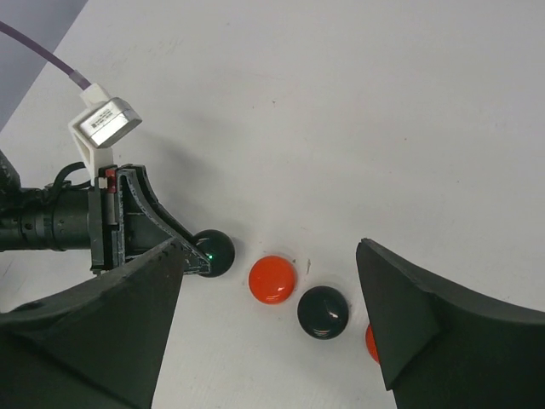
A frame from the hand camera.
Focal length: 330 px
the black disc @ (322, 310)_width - 5 centimeters.
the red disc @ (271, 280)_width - 5 centimeters.
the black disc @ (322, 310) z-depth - 31 centimeters.
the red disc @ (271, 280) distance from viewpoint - 33 centimeters.
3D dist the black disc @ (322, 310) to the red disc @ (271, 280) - 6 centimeters.
